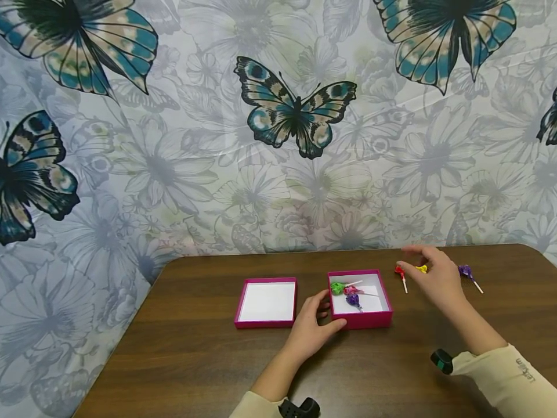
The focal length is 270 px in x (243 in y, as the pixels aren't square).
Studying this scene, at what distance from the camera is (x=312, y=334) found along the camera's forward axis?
46.6cm

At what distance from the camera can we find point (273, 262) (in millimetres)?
732

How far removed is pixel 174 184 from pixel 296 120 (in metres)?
0.308

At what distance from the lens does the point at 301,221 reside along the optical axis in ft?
2.339

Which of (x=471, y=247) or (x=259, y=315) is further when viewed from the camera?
(x=471, y=247)

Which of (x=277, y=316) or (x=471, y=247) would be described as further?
(x=471, y=247)

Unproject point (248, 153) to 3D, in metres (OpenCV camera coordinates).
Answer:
(-0.063, -0.135, 0.598)

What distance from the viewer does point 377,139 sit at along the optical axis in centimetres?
55.5

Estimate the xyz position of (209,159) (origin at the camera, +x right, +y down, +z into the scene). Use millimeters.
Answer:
(-138, -112, 572)

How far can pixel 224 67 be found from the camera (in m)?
0.497

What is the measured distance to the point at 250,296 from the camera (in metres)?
0.606

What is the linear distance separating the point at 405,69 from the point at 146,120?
480 mm

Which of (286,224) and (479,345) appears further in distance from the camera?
(286,224)

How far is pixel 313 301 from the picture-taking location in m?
0.532

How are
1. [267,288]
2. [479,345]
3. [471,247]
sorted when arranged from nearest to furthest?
[479,345], [267,288], [471,247]

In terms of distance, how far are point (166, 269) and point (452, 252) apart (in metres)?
0.782

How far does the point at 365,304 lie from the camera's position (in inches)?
22.32

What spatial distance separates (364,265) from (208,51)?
0.601 m

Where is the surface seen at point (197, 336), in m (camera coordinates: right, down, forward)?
(-0.162, 0.287, 0.572)

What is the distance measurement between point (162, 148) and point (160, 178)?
3.54 inches

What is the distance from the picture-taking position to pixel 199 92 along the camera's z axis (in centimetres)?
50.1

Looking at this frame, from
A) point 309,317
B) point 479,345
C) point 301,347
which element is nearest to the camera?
point 479,345

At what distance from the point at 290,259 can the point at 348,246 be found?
0.172m
